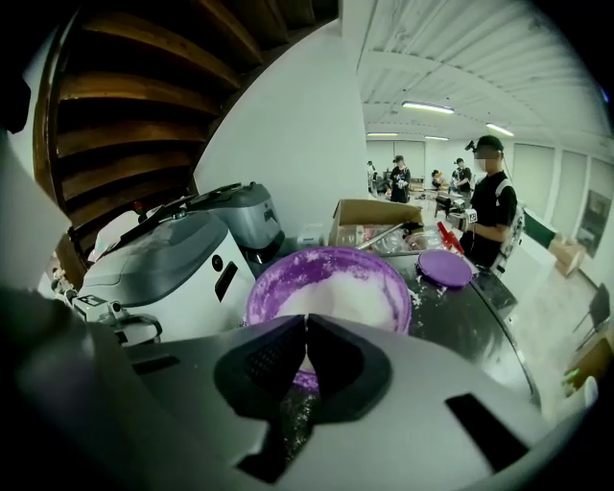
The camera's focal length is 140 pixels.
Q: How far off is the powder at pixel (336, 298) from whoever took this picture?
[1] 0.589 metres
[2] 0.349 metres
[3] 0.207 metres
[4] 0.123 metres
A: [3]
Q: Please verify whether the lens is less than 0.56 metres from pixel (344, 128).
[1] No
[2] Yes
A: [1]
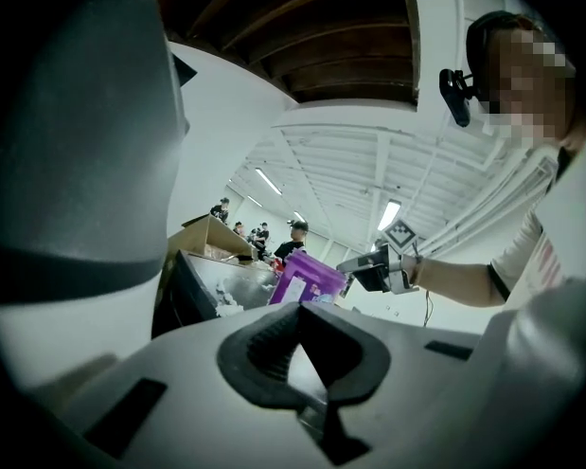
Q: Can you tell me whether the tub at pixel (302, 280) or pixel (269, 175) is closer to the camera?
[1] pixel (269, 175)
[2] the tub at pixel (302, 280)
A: [2]
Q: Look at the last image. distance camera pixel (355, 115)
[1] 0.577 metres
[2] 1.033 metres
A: [2]
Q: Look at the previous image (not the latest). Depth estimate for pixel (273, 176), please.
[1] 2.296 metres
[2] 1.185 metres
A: [2]
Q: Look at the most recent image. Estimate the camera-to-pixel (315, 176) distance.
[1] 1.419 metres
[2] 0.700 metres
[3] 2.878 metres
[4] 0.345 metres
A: [3]
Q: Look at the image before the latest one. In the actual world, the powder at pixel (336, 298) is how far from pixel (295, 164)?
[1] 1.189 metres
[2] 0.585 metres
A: [1]
